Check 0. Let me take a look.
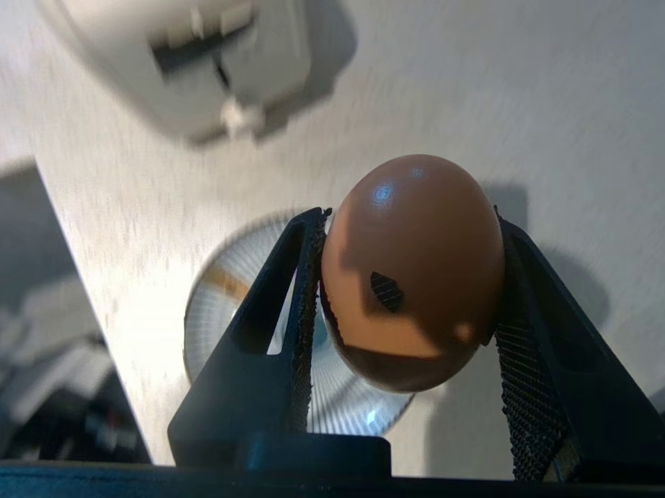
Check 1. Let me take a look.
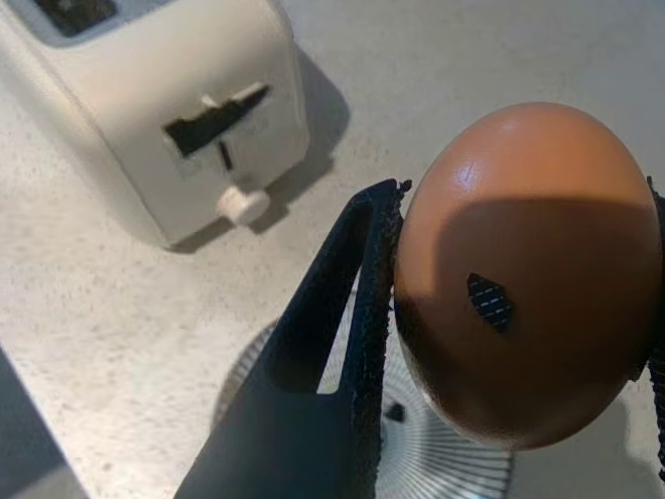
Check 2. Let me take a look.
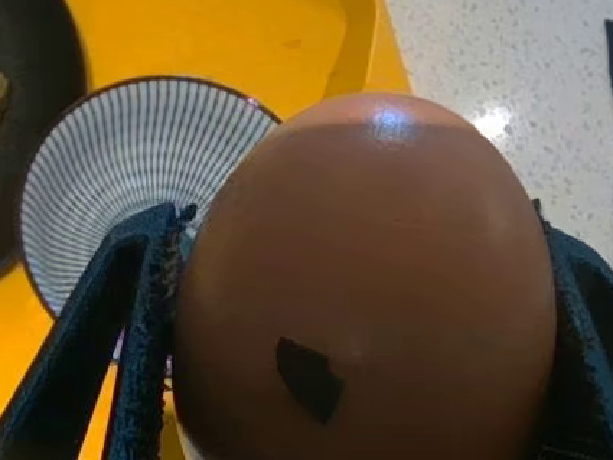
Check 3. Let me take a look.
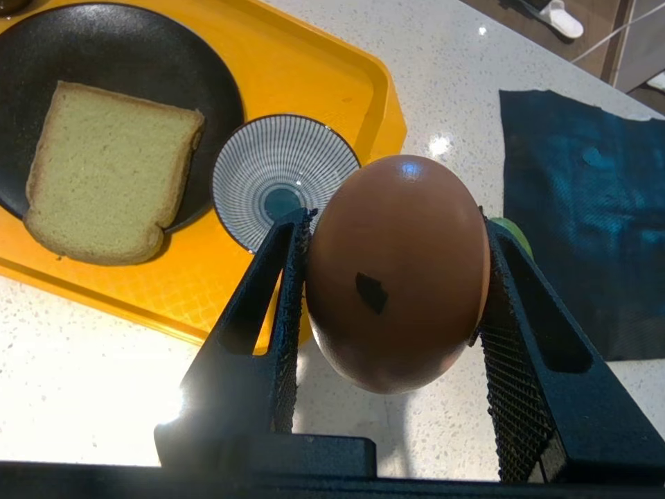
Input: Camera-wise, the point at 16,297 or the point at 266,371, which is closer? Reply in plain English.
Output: In the comparison between the point at 16,297 and the point at 266,371, the closer to the camera is the point at 266,371.
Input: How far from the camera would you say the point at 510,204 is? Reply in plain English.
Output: Measured from the camera, the point at 510,204 is 44.0 centimetres away.
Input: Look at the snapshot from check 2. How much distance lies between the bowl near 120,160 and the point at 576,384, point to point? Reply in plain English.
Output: The 3D distance between the bowl near 120,160 and the point at 576,384 comes to 30.2 centimetres.
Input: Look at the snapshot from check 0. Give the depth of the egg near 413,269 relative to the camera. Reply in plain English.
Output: The distance from the camera to the egg near 413,269 is 9.5 centimetres.
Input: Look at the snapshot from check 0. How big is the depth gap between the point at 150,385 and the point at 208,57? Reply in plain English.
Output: Seen from the camera, the point at 150,385 lies further off than the point at 208,57 by about 9.1 centimetres.
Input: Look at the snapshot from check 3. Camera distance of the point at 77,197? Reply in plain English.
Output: The range from the camera to the point at 77,197 is 32.8 centimetres.
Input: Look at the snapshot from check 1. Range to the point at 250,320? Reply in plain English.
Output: The distance between the camera and the point at 250,320 comes out to 44.9 centimetres.
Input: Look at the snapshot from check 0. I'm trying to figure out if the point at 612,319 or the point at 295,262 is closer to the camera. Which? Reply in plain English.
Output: Comparing how far the point at 612,319 and the point at 295,262 are from the camera, the nearer is the point at 295,262.
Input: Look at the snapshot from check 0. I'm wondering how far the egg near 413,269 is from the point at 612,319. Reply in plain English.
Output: Straight-line distance, the point at 612,319 to the egg near 413,269: 33.8 centimetres.
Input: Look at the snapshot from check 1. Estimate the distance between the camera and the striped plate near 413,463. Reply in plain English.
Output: By my estimate, the striped plate near 413,463 is 41.0 centimetres from the camera.
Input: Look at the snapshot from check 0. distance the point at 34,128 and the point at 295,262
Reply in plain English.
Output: The point at 34,128 and the point at 295,262 sit about 34.2 centimetres from each other.
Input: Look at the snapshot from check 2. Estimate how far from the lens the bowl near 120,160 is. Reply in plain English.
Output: Measured from the camera, the bowl near 120,160 is 37.4 centimetres away.
